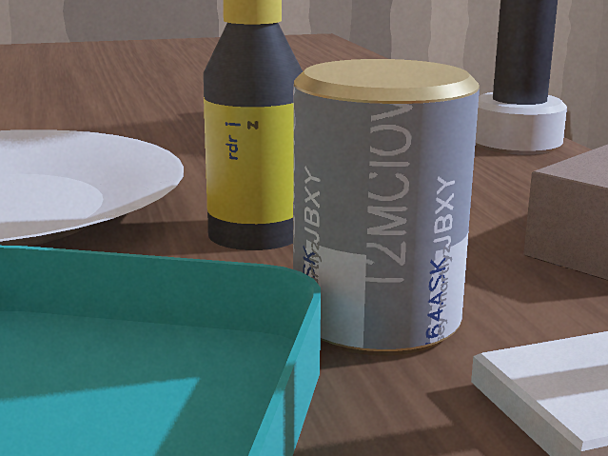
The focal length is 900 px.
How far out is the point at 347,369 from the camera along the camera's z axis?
356 mm

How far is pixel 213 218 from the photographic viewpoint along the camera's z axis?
0.48m

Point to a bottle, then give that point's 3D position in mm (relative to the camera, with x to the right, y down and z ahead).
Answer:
(250, 126), at (-27, -52, 455)

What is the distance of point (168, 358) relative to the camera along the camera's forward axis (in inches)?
14.05

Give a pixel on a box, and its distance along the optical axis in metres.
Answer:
(598, 209), 0.437 metres

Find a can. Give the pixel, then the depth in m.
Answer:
[384, 199], 0.340 m

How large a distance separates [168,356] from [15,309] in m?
0.09

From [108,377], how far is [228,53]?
0.609ft

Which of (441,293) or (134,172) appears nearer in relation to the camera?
(441,293)

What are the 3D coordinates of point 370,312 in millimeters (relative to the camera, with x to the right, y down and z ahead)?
(26, 34, 357)

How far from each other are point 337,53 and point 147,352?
802mm

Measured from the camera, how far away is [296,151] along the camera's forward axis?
1.188 ft

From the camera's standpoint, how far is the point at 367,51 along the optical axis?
1126 millimetres

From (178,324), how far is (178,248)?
10.0 centimetres

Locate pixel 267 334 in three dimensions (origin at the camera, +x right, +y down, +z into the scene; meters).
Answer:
(-0.015, 0.045, 0.377)

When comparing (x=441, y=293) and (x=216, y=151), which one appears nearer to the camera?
(x=441, y=293)

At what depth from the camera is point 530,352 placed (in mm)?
339

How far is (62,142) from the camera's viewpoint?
622mm

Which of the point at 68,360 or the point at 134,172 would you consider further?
the point at 134,172

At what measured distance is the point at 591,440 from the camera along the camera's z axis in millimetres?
284
